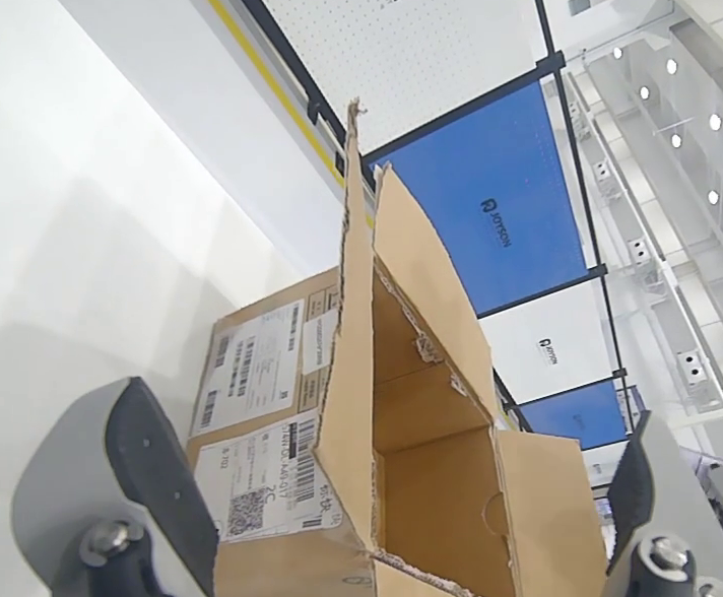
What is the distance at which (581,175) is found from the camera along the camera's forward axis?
2755 mm

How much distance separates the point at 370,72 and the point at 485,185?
0.86 meters

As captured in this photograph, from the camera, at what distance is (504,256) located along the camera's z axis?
3.17 m

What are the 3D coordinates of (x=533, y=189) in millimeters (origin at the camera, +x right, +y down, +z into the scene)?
(966, -607, 2803)

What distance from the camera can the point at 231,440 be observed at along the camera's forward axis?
336 mm

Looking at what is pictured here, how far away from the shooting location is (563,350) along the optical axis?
386.0 centimetres

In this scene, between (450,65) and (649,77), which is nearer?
(450,65)

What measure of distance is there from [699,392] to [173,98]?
6784mm

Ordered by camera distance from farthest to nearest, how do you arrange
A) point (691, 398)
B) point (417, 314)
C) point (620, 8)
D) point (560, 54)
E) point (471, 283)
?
1. point (620, 8)
2. point (691, 398)
3. point (471, 283)
4. point (560, 54)
5. point (417, 314)

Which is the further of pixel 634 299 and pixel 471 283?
pixel 634 299

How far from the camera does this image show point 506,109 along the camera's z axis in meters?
2.48

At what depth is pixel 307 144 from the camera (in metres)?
2.37

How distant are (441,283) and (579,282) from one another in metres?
3.14

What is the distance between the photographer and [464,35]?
88.27 inches

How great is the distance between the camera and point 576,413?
457.3cm

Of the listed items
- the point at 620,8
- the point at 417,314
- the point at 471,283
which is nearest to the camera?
the point at 417,314

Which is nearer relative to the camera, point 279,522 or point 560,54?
point 279,522

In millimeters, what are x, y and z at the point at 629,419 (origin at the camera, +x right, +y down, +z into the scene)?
(2738, 1212, 4635)

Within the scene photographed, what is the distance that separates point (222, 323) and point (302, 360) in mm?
120

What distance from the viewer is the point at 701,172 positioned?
7200 mm

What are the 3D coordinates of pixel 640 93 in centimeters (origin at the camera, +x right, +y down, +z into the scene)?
(445.3, -328.6, 801.5)

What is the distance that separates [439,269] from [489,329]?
3.29 metres

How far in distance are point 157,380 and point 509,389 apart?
423.9 cm
